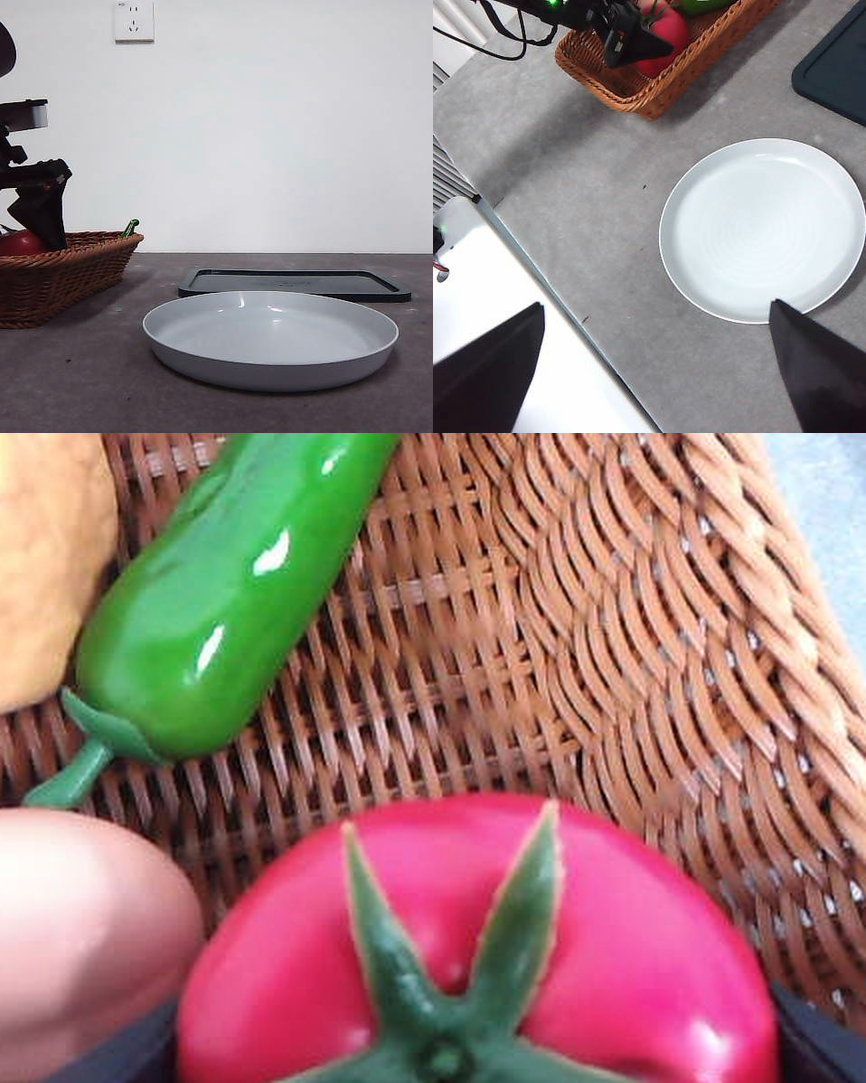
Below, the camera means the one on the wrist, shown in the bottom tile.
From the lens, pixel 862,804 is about 127 mm away.
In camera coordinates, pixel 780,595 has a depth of 137 mm.
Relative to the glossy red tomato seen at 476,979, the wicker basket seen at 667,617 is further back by 53 mm.
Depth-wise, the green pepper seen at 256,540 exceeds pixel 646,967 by 65 mm.
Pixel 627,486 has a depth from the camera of 162 mm.
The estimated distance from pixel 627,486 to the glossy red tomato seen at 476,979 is 99 mm.
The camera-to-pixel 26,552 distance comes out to 156 mm.
